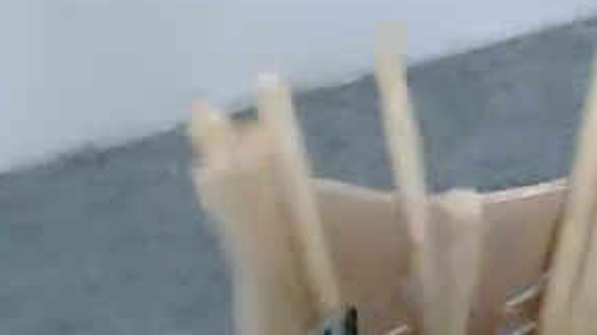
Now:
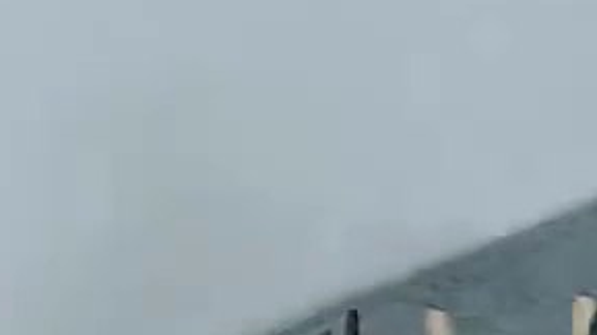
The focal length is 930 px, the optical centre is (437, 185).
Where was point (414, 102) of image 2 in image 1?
out of view
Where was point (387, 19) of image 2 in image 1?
out of view
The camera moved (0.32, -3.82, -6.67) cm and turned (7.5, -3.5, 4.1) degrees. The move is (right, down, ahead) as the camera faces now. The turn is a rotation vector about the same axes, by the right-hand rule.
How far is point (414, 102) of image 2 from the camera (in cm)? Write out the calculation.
Match in image 1: out of view, so can't triangulate
Estimated depth ≈ 47.5 cm
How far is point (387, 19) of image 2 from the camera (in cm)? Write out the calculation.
Match in image 1: out of view, so can't triangulate
Estimated depth ≈ 43.9 cm
